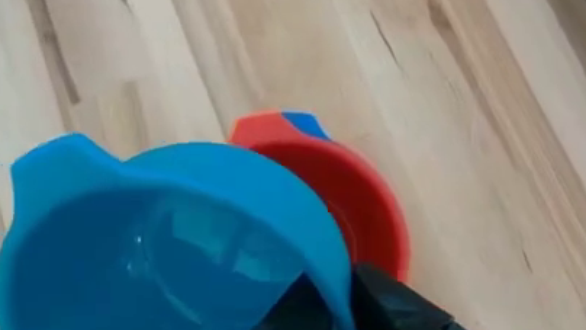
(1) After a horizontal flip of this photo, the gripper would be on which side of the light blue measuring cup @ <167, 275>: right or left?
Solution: left
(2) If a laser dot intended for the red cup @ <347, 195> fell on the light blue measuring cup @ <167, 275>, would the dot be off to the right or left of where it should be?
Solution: left
